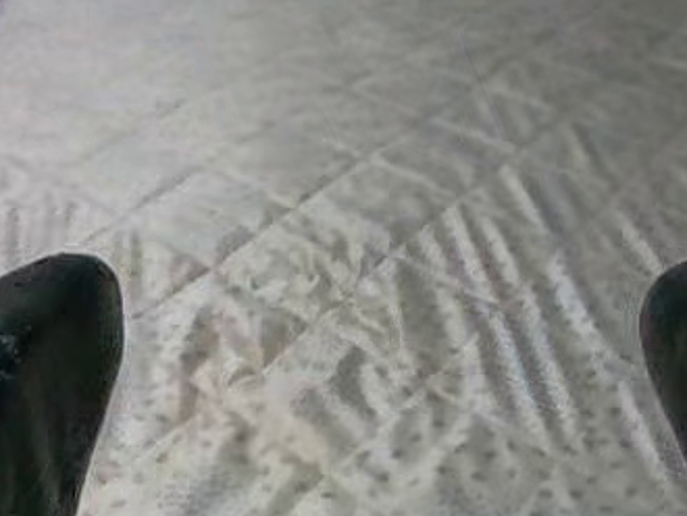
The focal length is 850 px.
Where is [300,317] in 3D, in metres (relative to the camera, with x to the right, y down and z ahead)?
(-0.030, 0.041, 0.584)

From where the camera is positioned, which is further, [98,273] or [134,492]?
[134,492]

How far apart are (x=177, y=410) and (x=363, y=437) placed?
115 mm

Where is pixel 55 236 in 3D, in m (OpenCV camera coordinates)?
(-0.222, -0.017, 0.646)

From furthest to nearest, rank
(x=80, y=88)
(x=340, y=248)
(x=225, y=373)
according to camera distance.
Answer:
1. (x=80, y=88)
2. (x=340, y=248)
3. (x=225, y=373)

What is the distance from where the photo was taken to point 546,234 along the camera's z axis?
66.2 cm

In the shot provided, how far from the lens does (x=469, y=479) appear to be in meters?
0.49

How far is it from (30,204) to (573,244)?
431mm

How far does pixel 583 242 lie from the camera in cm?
65.5

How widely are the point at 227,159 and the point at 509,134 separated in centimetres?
25.5

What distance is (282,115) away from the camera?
0.78m

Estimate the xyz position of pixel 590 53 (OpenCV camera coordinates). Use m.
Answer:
(0.262, -0.219, 0.899)

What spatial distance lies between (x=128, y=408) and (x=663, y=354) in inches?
18.22

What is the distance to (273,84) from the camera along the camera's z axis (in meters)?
0.83

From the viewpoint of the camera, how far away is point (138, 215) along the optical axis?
0.67 m

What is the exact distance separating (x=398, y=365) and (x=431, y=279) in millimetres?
89

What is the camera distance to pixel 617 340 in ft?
1.89

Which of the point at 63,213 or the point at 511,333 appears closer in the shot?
the point at 511,333

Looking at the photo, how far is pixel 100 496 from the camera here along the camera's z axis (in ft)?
1.55

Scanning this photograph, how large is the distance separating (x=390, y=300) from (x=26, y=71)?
476 millimetres

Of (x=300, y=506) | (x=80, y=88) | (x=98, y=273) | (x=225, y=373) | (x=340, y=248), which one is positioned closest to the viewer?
(x=98, y=273)

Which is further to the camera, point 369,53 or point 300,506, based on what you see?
point 369,53

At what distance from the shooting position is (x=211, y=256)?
630mm
